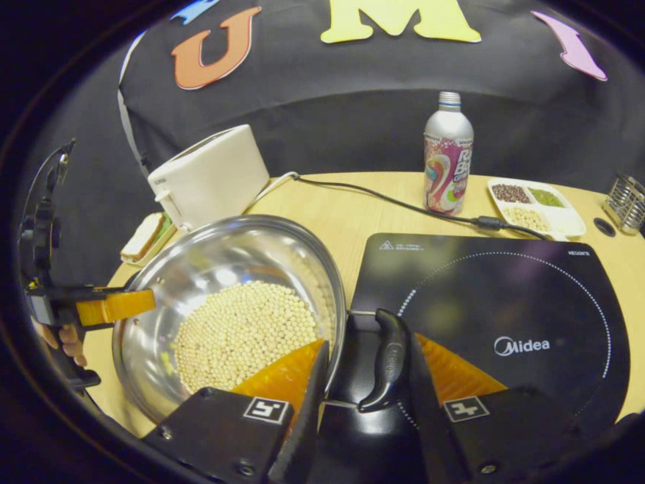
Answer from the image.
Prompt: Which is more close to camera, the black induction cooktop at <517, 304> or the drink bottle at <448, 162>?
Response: The black induction cooktop.

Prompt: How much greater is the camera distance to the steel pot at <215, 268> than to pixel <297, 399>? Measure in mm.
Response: 184 mm, approximately.

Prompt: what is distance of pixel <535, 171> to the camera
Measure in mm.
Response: Looks like 387 mm.

